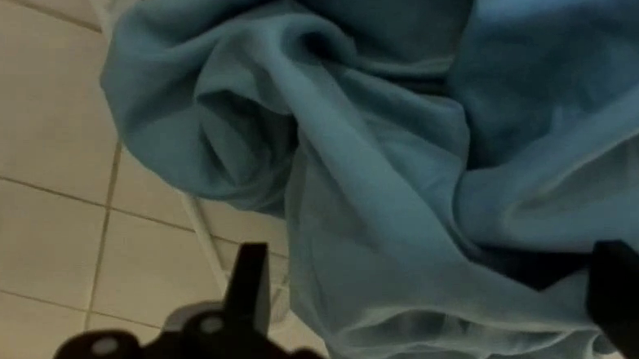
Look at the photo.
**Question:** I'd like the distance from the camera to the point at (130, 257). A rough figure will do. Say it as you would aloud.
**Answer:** fourteen inches

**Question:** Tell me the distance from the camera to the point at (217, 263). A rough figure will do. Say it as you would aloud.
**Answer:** fourteen inches

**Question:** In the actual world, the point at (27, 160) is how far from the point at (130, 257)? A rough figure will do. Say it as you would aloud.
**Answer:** three inches

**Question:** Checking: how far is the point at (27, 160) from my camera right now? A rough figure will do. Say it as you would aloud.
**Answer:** twelve inches

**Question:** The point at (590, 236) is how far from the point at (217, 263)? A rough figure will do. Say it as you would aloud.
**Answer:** ten inches

